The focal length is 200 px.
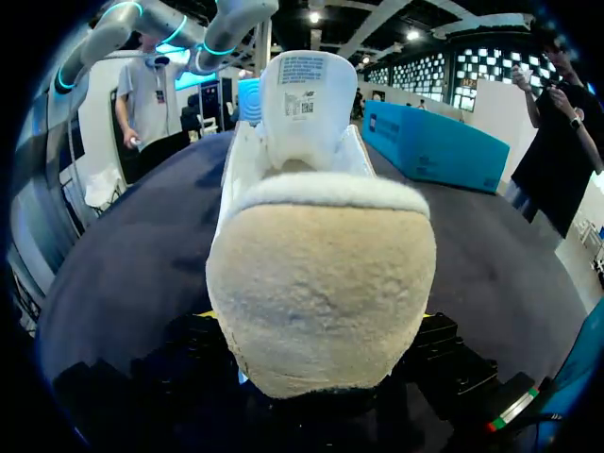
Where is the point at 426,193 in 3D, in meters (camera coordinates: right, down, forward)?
(0.190, -0.066, 0.298)

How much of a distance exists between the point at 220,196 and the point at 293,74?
20.8 centimetres

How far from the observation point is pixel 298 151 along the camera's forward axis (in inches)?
6.31

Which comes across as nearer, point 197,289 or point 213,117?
point 197,289

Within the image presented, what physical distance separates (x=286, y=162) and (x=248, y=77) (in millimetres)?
3442

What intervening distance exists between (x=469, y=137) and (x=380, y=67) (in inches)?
295.49

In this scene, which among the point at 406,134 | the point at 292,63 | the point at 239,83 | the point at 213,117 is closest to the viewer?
the point at 292,63

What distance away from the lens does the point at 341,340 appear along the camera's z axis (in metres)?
0.049

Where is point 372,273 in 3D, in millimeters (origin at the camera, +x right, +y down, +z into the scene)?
(14, 10, 47)

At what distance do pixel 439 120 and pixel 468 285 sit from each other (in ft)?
0.934

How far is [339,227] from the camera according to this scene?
0.157ft

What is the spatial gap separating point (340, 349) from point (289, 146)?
0.154 meters

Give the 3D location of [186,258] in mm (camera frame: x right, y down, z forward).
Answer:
(-129, 26, 168)

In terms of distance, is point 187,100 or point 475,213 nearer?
point 475,213

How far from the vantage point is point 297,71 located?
0.107 metres

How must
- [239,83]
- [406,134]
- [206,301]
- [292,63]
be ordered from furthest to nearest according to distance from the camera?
[239,83], [406,134], [206,301], [292,63]

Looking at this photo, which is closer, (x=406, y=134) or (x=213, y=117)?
(x=406, y=134)

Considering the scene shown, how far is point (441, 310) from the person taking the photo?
0.432 feet

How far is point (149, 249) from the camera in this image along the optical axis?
0.564ft

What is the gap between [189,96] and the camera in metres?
2.917

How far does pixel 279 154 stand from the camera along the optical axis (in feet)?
0.524

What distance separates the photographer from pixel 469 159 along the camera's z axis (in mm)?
305

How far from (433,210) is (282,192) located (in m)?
0.276
